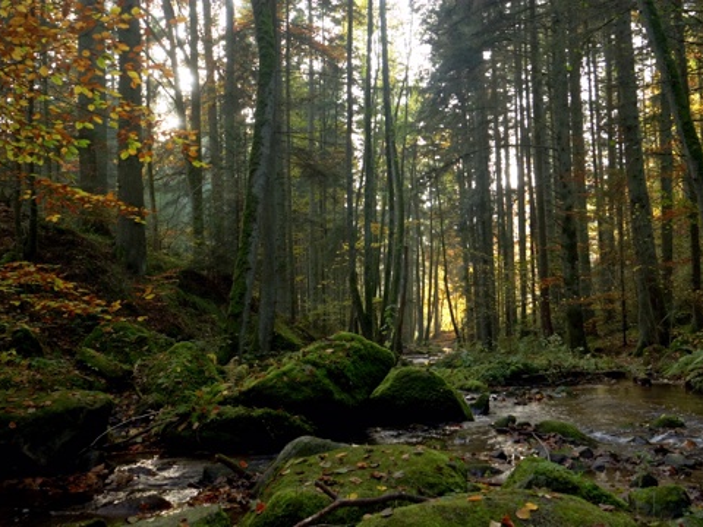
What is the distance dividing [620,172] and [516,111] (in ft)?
32.1

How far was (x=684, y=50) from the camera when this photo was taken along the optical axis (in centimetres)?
1474

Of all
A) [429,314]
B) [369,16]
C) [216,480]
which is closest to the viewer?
[216,480]

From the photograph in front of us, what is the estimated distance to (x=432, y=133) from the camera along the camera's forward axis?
28368 millimetres

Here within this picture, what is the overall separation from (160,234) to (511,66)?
1589 cm

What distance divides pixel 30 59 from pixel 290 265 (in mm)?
17737

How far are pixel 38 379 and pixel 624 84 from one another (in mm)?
13489

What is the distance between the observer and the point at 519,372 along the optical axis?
13.0m

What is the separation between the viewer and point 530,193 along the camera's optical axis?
23.6 metres

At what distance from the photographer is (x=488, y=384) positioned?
12723mm

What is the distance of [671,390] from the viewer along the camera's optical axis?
9.52 meters

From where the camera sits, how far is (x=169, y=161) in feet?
71.6

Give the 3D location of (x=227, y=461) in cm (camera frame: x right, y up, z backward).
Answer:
(-119, -192, -534)

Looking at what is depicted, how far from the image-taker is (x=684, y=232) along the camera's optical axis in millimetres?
18404

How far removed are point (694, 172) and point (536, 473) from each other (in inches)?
316

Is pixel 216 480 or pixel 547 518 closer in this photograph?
pixel 547 518

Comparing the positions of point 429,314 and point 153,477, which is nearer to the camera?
point 153,477

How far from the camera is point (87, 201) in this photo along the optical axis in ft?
19.3

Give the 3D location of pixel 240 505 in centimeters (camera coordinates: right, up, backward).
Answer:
(-97, -215, -487)

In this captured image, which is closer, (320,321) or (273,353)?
(273,353)

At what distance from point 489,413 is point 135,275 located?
9665 mm

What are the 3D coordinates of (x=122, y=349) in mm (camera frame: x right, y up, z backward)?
(-4486, -1685, -11011)

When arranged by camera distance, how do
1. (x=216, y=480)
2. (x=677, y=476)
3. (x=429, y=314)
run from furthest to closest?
1. (x=429, y=314)
2. (x=216, y=480)
3. (x=677, y=476)
